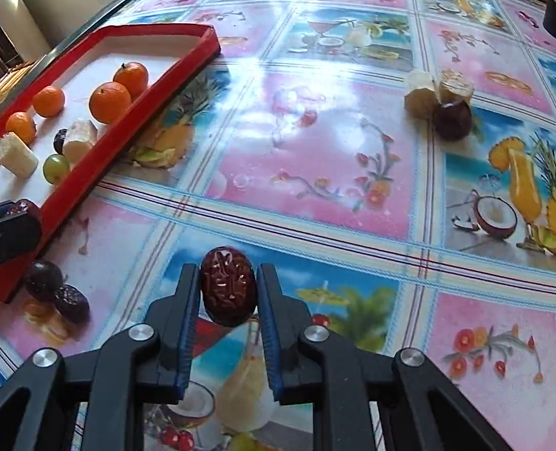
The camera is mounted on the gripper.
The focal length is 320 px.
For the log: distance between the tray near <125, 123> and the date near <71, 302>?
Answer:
About 4.9 inches
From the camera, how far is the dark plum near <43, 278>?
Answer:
About 5.8 inches
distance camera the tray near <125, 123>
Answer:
About 7.5 inches
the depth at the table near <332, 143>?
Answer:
About 7.5 inches
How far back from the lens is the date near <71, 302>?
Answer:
About 5.6 inches
